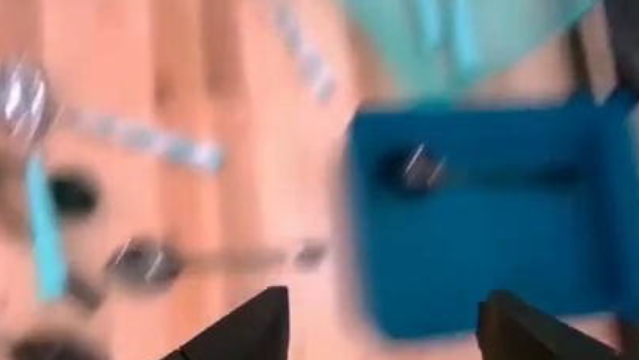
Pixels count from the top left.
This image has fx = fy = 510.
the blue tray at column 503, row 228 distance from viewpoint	46.1cm
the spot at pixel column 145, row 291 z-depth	40.4cm
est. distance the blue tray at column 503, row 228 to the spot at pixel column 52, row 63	41.7cm
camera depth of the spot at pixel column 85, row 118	43.1cm
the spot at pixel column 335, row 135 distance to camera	46.1cm
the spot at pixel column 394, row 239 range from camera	44.5cm
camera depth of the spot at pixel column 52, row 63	43.9cm
